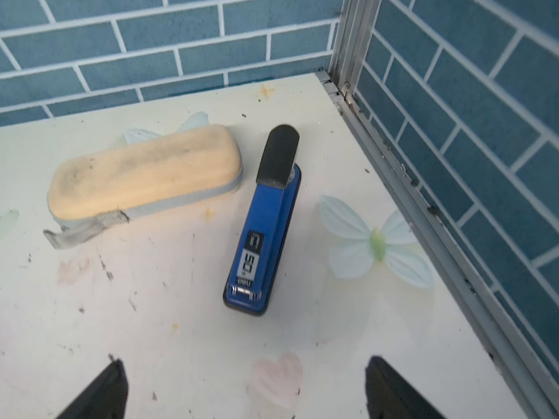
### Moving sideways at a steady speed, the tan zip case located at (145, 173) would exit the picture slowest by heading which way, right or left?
Right

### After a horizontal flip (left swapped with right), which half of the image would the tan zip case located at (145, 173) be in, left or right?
Right

